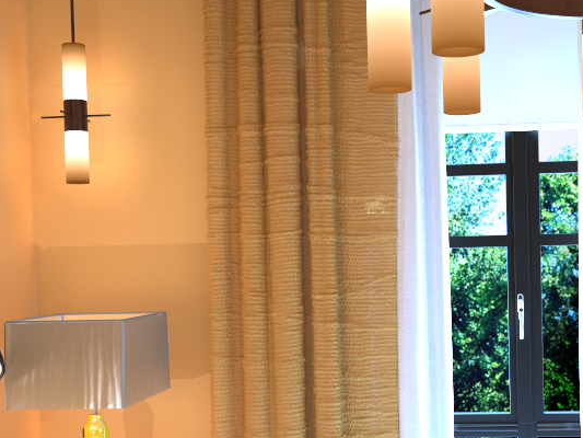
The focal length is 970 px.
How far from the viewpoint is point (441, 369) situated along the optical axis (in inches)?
145

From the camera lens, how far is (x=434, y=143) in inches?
146

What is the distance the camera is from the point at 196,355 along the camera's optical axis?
13.0 ft

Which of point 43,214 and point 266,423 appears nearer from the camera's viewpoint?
point 266,423

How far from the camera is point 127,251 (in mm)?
4022

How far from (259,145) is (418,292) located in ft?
2.70

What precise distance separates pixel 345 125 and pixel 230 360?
100 centimetres

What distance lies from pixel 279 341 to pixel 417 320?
53 centimetres

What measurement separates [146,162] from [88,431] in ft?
3.68

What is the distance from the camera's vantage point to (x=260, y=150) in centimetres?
375

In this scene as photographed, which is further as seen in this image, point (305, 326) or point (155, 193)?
point (155, 193)

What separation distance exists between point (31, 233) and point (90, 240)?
0.24 meters

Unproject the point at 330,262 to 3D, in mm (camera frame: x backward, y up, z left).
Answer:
(-3655, -163, -149)

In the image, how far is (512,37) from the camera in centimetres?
399

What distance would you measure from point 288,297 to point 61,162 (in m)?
1.14

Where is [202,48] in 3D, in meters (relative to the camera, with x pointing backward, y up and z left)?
(-3.99, 0.68, 0.35)

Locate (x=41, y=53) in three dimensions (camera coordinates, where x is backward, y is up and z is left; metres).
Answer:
(-4.12, 0.67, 1.01)

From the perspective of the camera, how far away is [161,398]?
3.98 m

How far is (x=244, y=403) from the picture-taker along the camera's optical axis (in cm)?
373

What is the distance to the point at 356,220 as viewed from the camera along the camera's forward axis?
3.70m

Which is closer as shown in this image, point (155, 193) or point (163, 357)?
point (163, 357)
